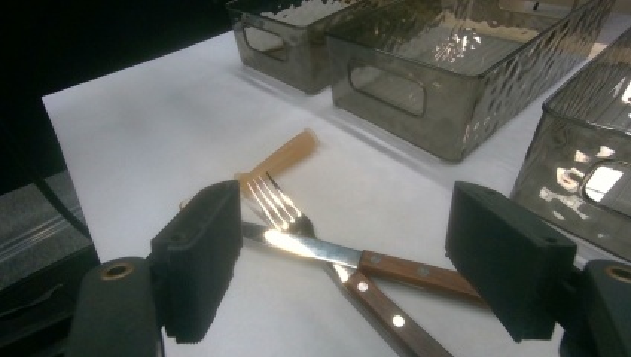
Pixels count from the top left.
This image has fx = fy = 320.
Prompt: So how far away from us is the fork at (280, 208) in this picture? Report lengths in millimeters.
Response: approx. 249 mm

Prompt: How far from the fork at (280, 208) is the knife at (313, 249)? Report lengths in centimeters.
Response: approx. 5.2 cm

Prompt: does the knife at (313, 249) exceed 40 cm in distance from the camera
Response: no

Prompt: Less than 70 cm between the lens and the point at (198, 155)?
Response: yes

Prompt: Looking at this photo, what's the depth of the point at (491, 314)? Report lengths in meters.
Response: approx. 0.175 m

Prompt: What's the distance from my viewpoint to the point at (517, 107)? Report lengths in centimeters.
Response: approx. 28.5 cm

